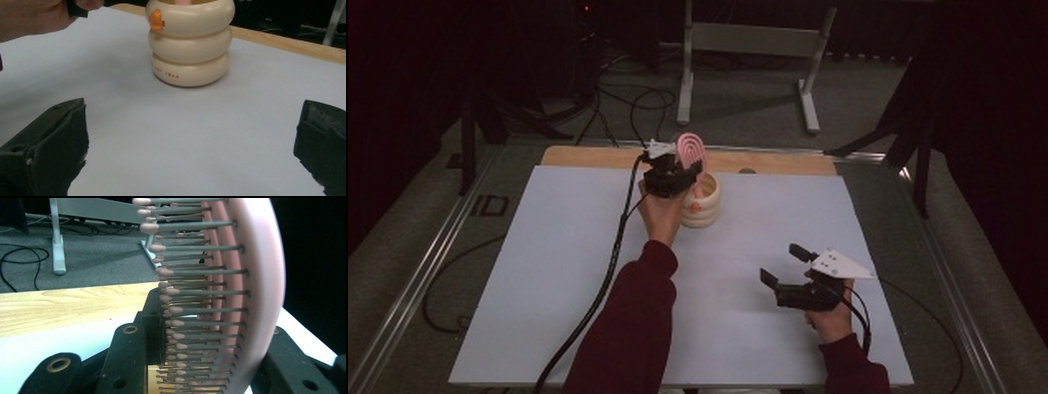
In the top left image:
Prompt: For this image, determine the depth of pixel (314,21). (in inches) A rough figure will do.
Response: ~71 inches

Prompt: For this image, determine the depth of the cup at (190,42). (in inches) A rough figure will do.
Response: ~11 inches

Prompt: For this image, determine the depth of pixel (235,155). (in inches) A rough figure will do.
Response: ~9 inches

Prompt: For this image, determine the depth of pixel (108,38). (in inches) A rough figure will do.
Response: ~18 inches

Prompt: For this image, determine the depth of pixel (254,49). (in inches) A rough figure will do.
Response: ~15 inches

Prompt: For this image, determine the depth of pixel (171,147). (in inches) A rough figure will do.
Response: ~9 inches

